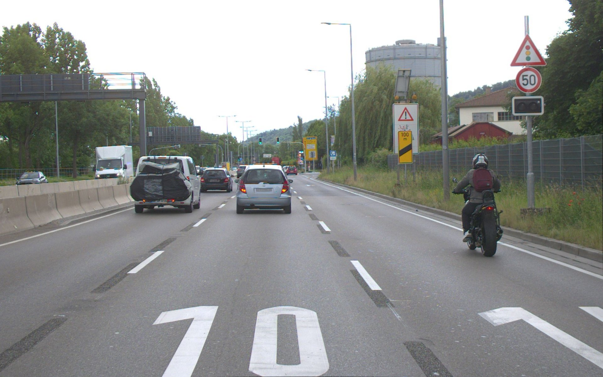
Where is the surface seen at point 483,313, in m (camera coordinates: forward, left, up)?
(10.98, -1.88, -1.31)

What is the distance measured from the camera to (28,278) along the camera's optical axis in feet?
47.3

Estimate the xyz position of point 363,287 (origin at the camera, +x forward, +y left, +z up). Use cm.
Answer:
(1338, -80, -127)

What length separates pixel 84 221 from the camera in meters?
29.0

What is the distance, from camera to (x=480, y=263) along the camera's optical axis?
16766 millimetres

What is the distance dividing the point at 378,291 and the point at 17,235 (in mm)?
12723

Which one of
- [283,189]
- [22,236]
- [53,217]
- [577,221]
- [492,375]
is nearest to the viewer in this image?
[492,375]

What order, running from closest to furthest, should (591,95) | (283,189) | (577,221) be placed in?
(577,221), (283,189), (591,95)

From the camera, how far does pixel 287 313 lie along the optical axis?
1111 centimetres

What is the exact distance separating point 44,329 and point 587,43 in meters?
38.2

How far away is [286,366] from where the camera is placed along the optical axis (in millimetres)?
8204

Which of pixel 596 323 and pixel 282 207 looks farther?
pixel 282 207

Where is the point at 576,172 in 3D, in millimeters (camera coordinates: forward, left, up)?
(32699, -8425, 350)

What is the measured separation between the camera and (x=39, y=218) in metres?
26.2

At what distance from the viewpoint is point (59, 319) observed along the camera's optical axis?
10562 mm

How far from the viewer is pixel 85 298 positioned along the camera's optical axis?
12157mm

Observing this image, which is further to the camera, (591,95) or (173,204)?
(591,95)

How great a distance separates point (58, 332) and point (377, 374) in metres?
3.38

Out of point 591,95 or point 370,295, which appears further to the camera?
point 591,95

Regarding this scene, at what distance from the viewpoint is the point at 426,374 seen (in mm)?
7832

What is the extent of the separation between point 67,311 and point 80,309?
200 mm

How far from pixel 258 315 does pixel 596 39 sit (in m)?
37.6

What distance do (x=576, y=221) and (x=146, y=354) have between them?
1428 centimetres
